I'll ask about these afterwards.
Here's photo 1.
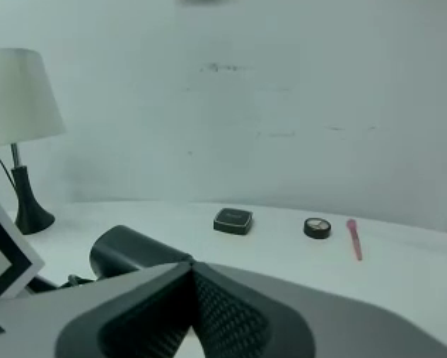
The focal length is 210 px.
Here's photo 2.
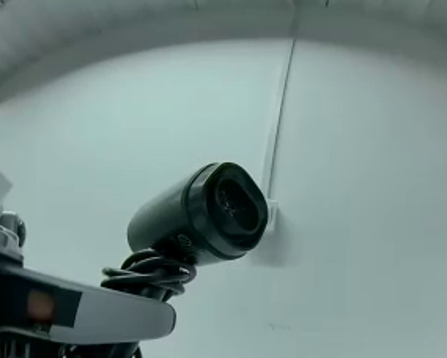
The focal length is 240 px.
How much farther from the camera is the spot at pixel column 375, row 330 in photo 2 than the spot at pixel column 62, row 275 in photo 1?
5.2 inches

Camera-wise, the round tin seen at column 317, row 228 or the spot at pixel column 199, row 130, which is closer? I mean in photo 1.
the round tin seen at column 317, row 228

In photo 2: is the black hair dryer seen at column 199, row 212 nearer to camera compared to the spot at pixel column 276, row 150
yes

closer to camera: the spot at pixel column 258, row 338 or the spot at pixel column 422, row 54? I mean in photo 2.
the spot at pixel column 258, row 338

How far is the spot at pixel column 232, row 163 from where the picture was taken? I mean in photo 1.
~19.0 inches

